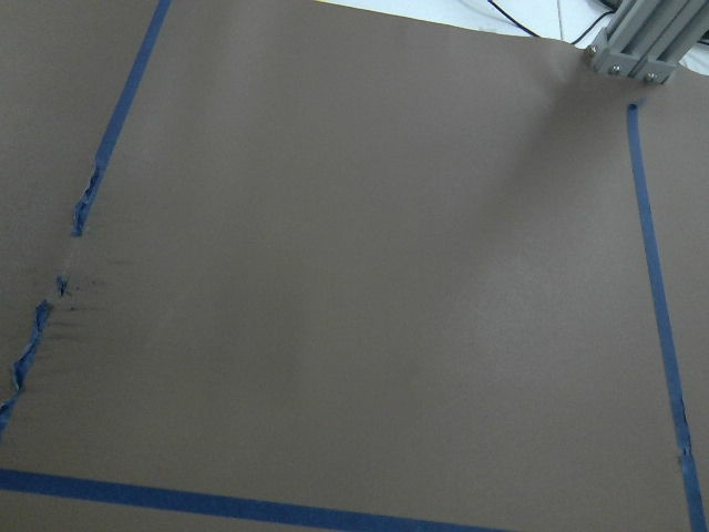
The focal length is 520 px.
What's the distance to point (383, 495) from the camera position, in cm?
28.7 cm
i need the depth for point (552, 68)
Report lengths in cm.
44.7 cm
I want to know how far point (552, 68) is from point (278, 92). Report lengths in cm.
23.8 cm
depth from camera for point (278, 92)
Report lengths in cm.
39.8 cm
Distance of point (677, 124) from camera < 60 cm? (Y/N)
Y
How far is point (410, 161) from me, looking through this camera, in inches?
15.2 in
